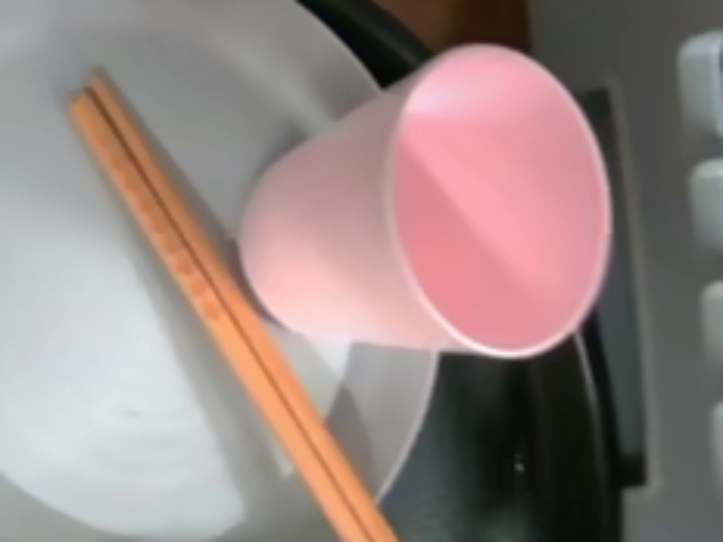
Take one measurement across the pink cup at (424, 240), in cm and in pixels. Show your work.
Real size ≈ 7.1 cm
Opposite edges: (414, 348), (443, 53)
Size in pixels = sqrt((443 - 414)^2 + (348 - 53)^2) = 296 px
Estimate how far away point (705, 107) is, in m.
0.329
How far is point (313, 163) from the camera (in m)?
0.273
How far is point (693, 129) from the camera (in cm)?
33.3
